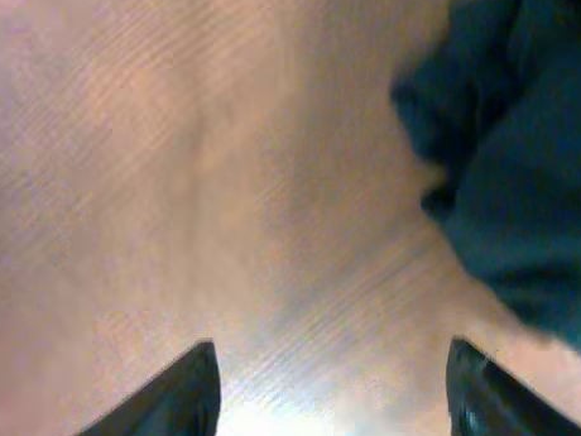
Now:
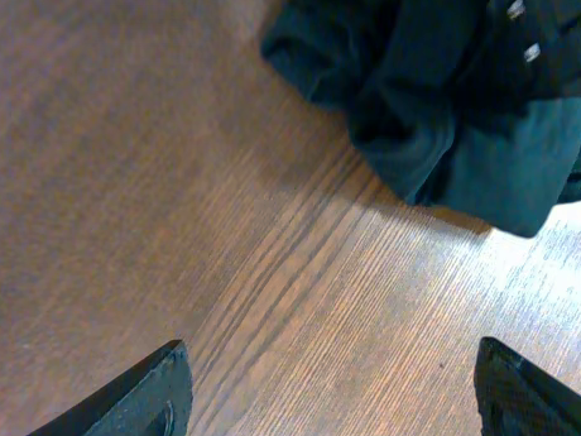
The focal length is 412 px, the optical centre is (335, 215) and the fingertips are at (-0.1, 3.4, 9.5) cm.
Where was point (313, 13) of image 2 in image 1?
[456, 71]
